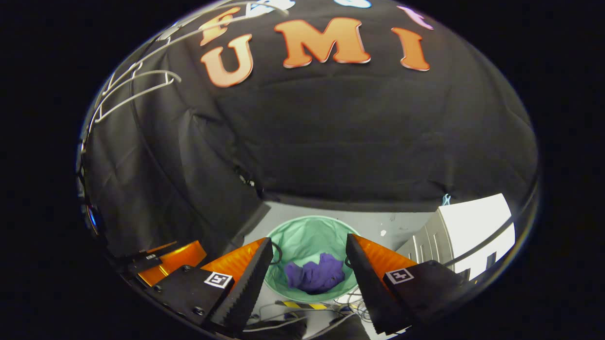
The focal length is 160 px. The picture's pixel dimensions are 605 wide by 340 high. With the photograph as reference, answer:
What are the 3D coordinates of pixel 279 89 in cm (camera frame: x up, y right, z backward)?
(42.1, -10.5, -63.3)

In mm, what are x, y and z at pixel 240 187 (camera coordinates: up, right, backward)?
(-143, -459, -1095)

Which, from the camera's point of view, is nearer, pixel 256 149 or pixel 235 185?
pixel 256 149

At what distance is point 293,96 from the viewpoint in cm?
64.5

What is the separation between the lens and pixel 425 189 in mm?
804

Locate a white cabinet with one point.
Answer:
(459, 229)

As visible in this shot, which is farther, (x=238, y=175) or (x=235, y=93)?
(x=238, y=175)

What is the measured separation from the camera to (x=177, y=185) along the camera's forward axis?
2.380 feet

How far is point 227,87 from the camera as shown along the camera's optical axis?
2.186 feet

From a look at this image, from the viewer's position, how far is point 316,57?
1.632ft

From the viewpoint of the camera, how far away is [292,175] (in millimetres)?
967

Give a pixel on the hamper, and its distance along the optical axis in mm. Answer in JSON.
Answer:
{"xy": [306, 234], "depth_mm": 590}

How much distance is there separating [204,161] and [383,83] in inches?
44.17

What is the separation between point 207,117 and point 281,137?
20.94 inches

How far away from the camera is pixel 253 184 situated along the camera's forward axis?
1187 millimetres

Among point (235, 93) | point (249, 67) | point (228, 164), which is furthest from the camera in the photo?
point (228, 164)

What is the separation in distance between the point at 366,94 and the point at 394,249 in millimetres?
941

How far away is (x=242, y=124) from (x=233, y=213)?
716 mm

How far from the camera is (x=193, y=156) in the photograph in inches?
32.58
